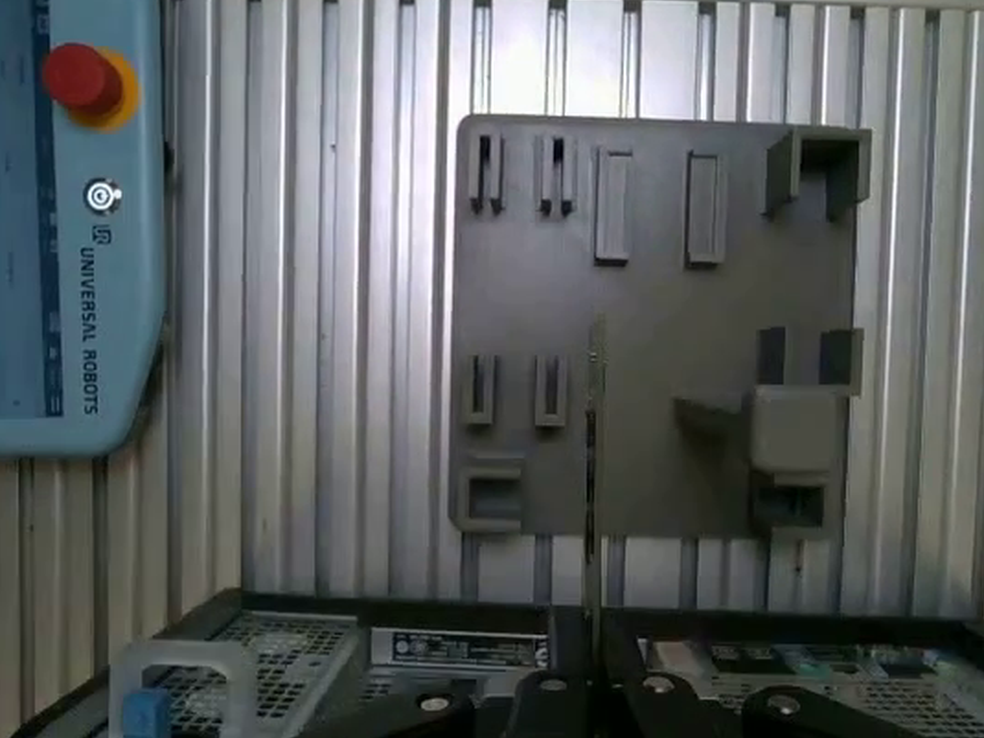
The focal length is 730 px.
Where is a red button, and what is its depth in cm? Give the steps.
Position in the image: (80, 76)
Edges: (71, 107), (95, 49)
Apparent size = √((95 − 71)² + (107 − 49)²) = 63 px
True size ≈ 2.8 cm
Depth = focal length × true size ÷ apparent size = 730 × 2.8 ÷ 63 = 32.4 cm
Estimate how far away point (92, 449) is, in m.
0.349
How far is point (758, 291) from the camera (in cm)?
37.7
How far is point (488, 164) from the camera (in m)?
0.365
